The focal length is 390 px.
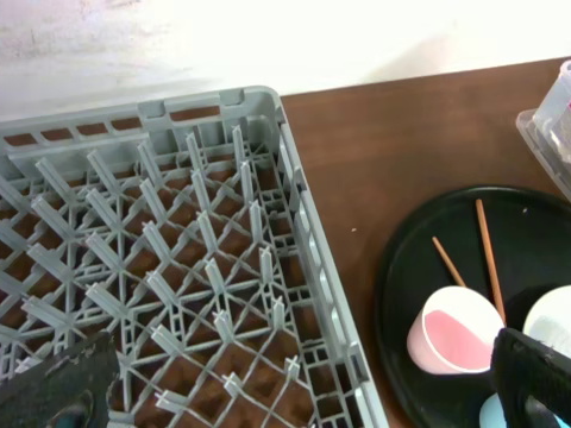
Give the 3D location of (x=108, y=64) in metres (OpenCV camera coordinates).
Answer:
(-0.227, -0.193, 0.511)

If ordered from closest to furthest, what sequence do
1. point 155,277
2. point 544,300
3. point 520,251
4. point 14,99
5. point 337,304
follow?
point 337,304
point 155,277
point 544,300
point 520,251
point 14,99

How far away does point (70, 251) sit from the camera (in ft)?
1.49

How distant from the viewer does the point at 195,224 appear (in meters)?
0.47

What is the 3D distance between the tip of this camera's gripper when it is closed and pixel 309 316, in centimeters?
33.6

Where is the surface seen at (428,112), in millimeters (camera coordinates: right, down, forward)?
(228, -161, 599)

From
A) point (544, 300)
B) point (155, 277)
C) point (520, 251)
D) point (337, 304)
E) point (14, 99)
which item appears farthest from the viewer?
point (14, 99)

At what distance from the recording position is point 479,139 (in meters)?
0.57

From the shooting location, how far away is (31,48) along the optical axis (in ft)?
1.55

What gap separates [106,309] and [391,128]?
1.472 feet

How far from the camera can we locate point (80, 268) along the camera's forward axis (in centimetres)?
44.4

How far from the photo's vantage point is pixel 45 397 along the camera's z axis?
0.07 metres

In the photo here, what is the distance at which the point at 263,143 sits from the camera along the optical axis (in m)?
0.54

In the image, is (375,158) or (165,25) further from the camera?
(375,158)

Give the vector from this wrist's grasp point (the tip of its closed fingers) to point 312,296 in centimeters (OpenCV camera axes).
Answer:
(2.5, 5.7, 32.9)

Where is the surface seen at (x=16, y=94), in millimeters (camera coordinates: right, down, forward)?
(-349, -155, 518)

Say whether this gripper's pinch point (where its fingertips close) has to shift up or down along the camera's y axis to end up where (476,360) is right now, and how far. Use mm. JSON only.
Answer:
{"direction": "down", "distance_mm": 97}

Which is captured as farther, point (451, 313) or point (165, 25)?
point (165, 25)

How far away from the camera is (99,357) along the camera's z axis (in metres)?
0.09

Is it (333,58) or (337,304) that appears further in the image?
(333,58)

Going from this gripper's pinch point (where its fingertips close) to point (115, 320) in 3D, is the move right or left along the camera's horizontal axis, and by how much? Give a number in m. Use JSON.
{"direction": "left", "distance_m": 0.181}

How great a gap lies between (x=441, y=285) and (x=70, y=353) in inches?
17.16

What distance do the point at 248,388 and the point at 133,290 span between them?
0.16m

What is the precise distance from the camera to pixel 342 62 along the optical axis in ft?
1.92

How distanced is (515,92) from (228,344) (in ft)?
1.99

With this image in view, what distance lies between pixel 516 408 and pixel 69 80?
1.932 ft
